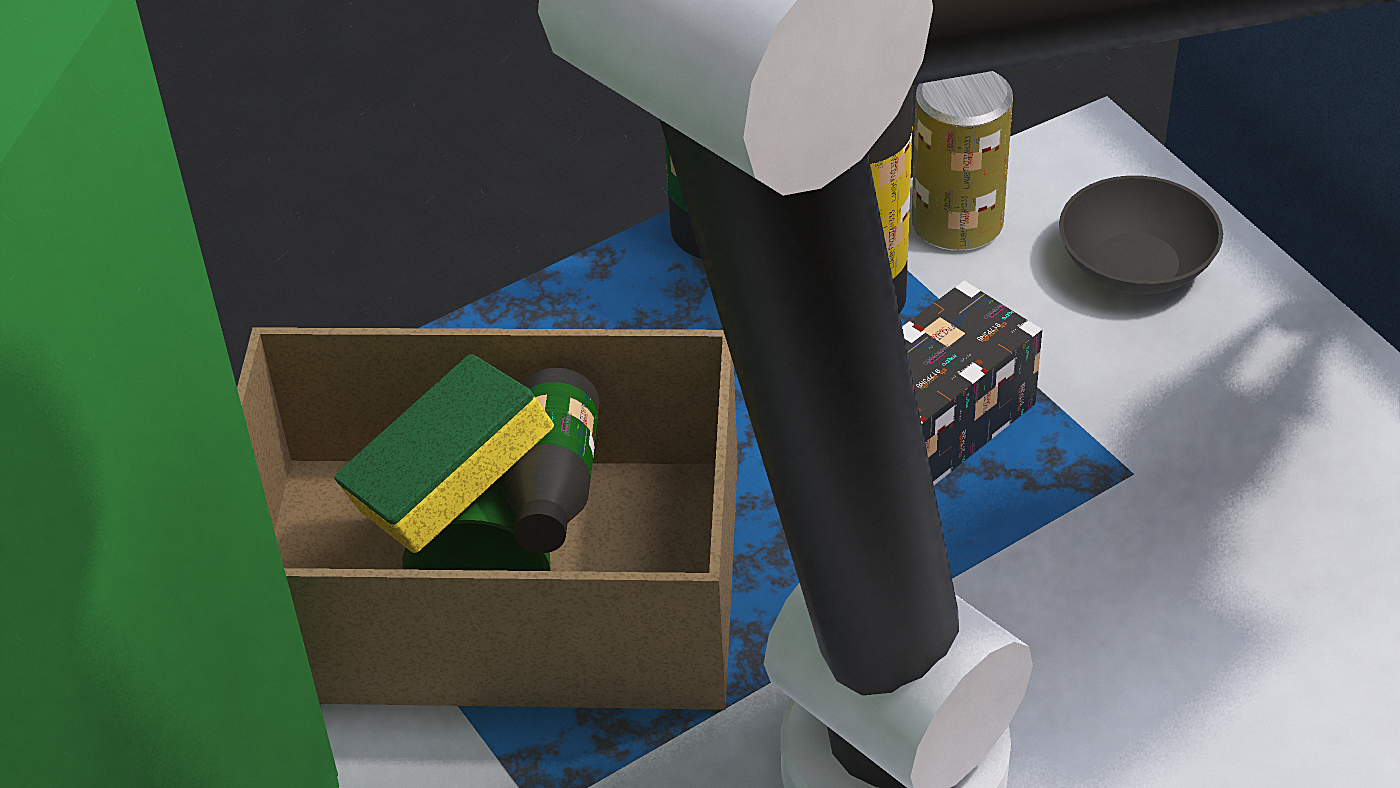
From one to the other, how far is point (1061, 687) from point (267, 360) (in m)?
0.532

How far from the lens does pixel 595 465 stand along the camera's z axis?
151.4 cm

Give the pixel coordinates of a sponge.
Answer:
[444, 452]

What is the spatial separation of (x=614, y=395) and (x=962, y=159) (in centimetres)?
30.6

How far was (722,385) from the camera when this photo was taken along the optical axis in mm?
1397

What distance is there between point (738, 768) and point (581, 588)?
0.486 ft

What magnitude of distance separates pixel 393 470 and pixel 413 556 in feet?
0.258

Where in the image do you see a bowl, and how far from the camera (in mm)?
(1140,233), 1649 mm

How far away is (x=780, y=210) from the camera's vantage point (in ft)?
2.951

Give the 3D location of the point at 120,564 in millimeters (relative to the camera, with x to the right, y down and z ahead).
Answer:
(-254, 75, 1016)

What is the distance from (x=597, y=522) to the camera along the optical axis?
1.480 metres

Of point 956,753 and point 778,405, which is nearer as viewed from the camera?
point 778,405

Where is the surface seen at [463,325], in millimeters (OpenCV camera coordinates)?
(-165, -48, 1615)

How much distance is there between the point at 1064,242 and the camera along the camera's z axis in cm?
160.0

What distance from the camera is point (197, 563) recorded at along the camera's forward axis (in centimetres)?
109.9

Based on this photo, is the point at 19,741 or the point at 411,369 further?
the point at 411,369

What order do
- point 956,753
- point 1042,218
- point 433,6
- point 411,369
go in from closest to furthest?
point 956,753 < point 411,369 < point 1042,218 < point 433,6

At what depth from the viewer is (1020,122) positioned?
2.681m

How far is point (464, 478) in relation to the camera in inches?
52.81
